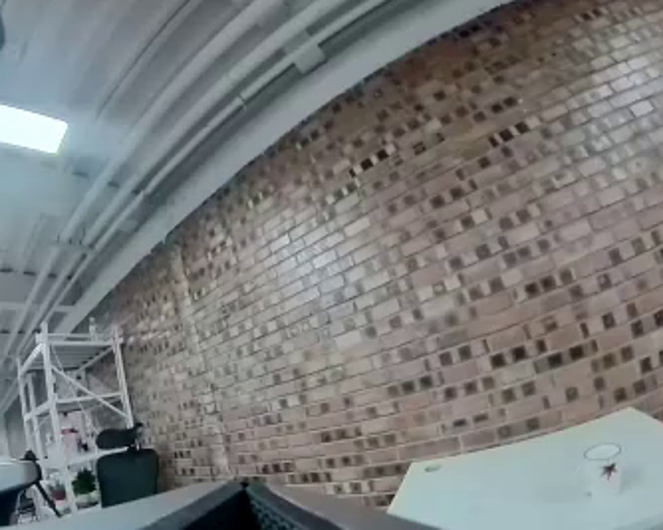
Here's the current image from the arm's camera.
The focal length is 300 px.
Operator: Find the real distance, not the image one, between the spot at pixel (x=288, y=527) and the spot at pixel (x=268, y=90).
Robot: Approx. 2.01 meters
Operator: Distance from the spot at pixel (x=2, y=284) to the spot at pixel (x=368, y=167)?
Robot: Approx. 3.51 meters
Operator: For my depth test, please say which of the spot at pixel (x=2, y=284) and the spot at pixel (x=288, y=527) is the farther object.
Robot: The spot at pixel (x=2, y=284)
